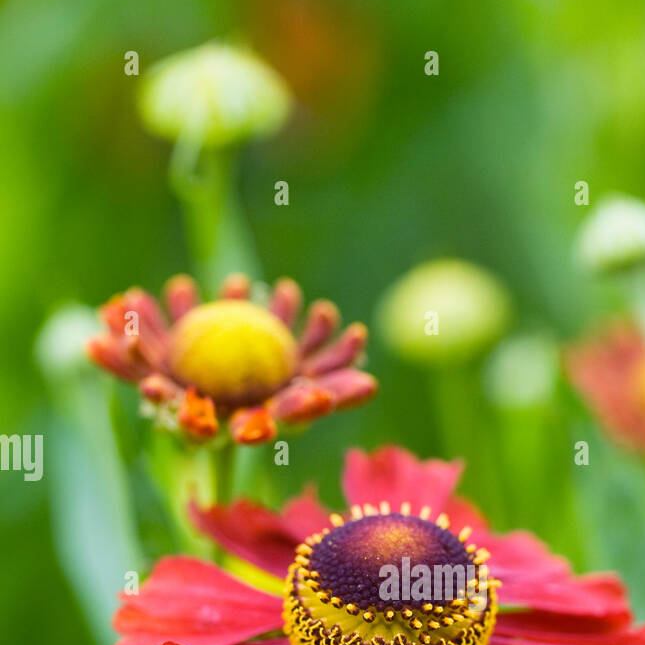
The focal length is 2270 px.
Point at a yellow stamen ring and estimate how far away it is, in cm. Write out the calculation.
Position in the image: (381, 627)
Edge pixels: (284, 608), (495, 619)
Size in pixels = √((495 − 284)² + (619 − 608)²) = 211 px
True size ≈ 1.9 cm
Depth = focal length × true size ÷ size in pixels = 2270 × 1.9 ÷ 211 = 20.4 cm
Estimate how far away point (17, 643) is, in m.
0.319
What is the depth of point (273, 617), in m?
0.218
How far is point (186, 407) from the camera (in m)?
0.218
